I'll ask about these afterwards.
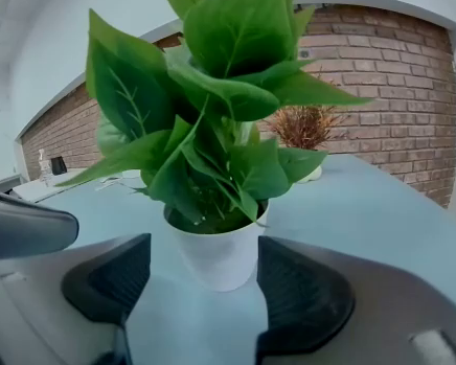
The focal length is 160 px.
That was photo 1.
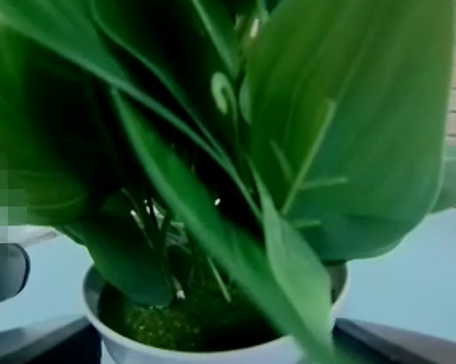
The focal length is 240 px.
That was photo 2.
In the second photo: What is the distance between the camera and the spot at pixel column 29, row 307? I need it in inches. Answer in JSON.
{"answer_in": 7.2}
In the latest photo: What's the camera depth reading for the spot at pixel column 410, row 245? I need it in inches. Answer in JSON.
{"answer_in": 11.7}
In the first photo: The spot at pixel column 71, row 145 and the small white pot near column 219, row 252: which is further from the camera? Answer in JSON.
{"answer": "spot at pixel column 71, row 145"}
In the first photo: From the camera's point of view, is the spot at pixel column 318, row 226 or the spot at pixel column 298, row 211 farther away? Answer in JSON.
{"answer": "spot at pixel column 298, row 211"}
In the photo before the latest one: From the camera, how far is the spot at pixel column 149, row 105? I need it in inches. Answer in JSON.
{"answer_in": 3.2}
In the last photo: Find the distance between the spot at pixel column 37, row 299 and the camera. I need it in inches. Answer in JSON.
{"answer_in": 7.8}
